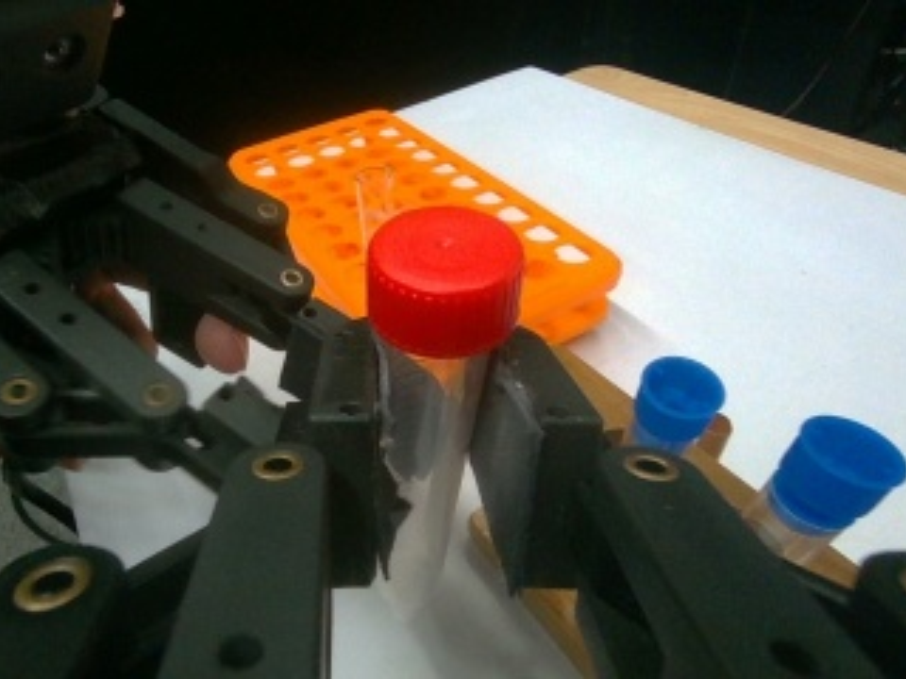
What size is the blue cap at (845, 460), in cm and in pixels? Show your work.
True span ≈ 2.1 cm
Edge pixels: (792, 514), (876, 430)
Apparent span = √((876 − 792)² + (514 − 430)²) = 119 px
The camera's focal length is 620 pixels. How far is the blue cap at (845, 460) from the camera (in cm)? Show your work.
Distance = focal length × true span / apparent span = 620 × 2.1 / 119 = 10.9 cm
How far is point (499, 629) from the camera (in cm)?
21.4
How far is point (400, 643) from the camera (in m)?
0.214
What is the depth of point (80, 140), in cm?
13.3
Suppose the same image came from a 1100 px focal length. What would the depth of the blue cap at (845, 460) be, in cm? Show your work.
Distance = focal length × true span / apparent span = 1100 × 2.1 / 119 = 19.4 cm
